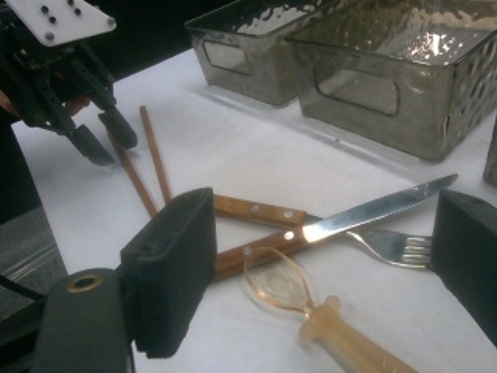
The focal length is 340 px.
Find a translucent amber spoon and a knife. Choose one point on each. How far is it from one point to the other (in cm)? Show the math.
Translucent amber spoon: at (275, 277), depth ~ 20.5 cm
Knife: at (289, 240), depth ~ 21.0 cm
Gap across the image ~ 2.4 cm
Depth gap = 21.0 - 20.5 = 0.5 cm
Distance = sqrt(gap across the image**2 + depth gap**2) = sqrt(2.4**2 + 0.5**2) = 2.5 cm
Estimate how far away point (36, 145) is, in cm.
40.9
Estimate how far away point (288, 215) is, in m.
0.231
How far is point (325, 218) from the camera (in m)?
0.234
